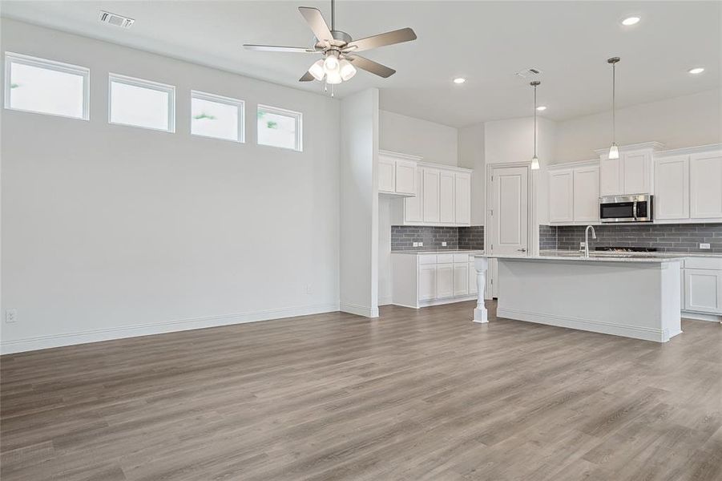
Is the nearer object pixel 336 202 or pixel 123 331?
pixel 123 331

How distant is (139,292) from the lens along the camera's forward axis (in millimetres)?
5172

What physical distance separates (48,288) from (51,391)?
5.50 ft

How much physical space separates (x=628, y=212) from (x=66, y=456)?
24.4 ft

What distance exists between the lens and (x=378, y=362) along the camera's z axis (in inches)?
162

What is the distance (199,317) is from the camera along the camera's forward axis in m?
5.66

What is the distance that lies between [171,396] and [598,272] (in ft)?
15.7

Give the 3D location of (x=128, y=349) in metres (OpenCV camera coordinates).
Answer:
(-2.38, 1.12, 4.57)

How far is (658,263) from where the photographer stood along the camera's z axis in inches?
190

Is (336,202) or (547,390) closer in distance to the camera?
(547,390)

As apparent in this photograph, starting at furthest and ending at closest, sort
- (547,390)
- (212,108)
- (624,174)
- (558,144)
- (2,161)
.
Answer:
(558,144) > (624,174) > (212,108) > (2,161) > (547,390)

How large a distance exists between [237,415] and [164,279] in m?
2.98

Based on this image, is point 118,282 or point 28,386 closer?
point 28,386

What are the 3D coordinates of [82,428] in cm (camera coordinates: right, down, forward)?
(-170, 114, 271)

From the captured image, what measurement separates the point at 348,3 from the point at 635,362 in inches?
166

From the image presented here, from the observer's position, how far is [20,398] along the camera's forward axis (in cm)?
321

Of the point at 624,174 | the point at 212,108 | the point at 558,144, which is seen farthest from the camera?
the point at 558,144

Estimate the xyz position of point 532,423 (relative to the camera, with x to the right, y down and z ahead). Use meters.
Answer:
(1.07, 1.14, 2.77)

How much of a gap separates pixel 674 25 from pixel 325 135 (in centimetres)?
446

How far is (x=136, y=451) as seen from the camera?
2.42 m

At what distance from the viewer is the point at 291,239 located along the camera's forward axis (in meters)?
6.50

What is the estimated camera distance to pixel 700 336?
17.1 ft

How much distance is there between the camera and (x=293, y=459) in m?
2.33
